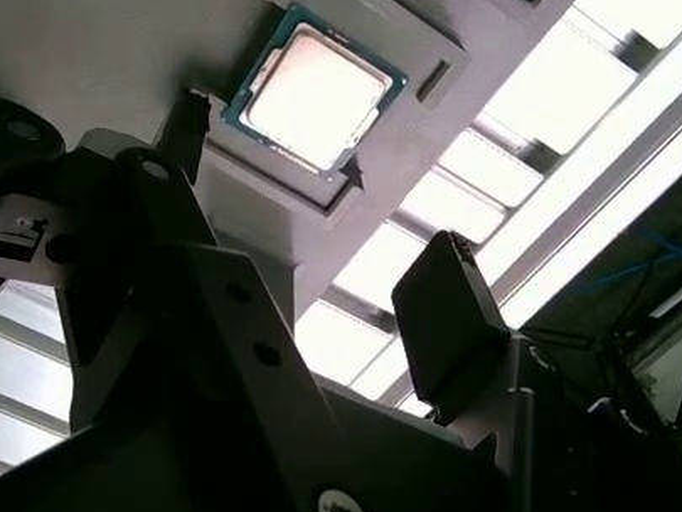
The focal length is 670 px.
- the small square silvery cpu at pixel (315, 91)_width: 3.6 cm
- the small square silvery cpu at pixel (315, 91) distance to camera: 17.9 cm
